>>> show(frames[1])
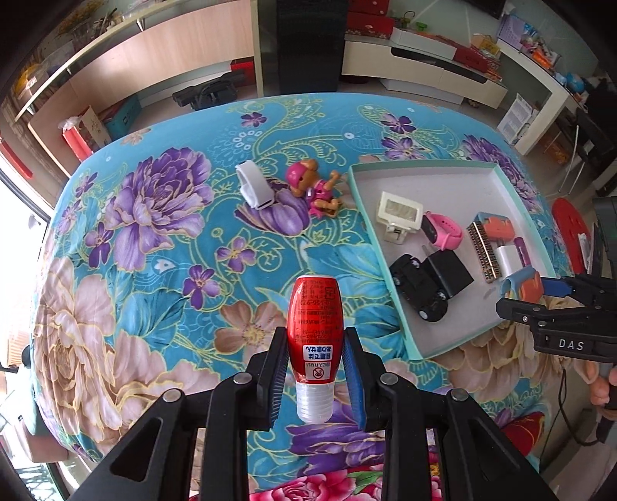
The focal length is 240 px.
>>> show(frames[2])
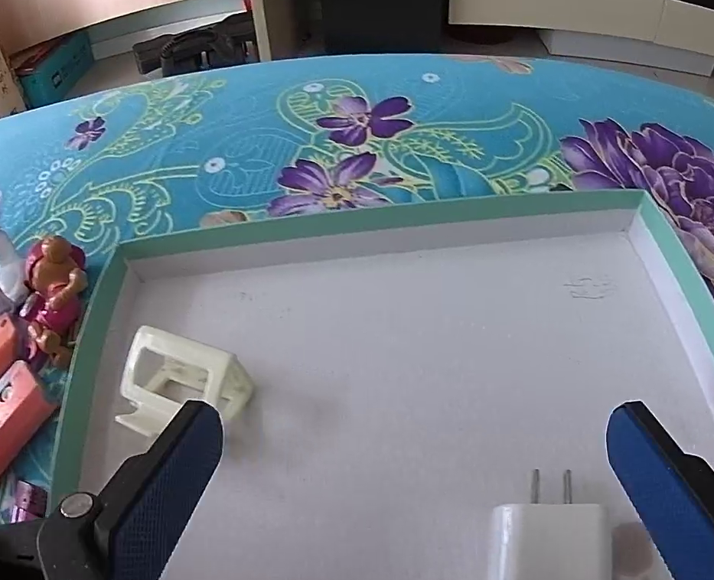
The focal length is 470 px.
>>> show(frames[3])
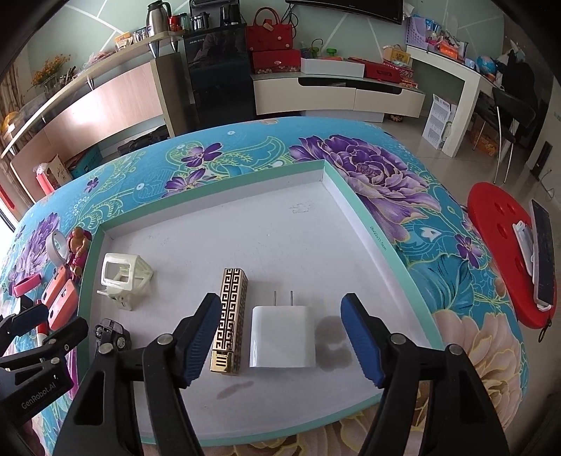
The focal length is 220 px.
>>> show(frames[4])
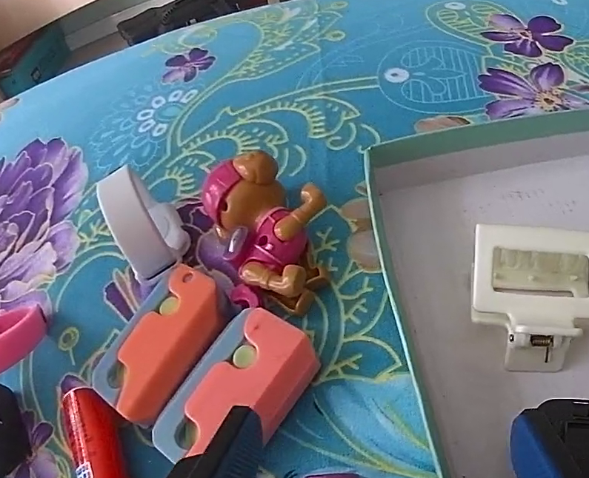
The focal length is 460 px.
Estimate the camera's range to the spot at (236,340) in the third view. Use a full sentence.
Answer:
The camera sees the spot at (236,340) in the third view at a depth of 133 millimetres.
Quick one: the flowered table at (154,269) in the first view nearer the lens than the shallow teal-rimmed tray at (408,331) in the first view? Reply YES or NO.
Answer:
NO.
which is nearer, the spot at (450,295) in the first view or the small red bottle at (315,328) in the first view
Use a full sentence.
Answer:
The spot at (450,295) in the first view and the small red bottle at (315,328) in the first view differ in depth, and the closer of them is the small red bottle at (315,328) in the first view.
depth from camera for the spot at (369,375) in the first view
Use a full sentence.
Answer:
Along the camera's viewing axis, the spot at (369,375) in the first view is 85 millimetres out.
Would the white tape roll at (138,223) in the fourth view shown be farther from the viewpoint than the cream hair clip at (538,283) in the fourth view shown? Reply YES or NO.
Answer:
YES.
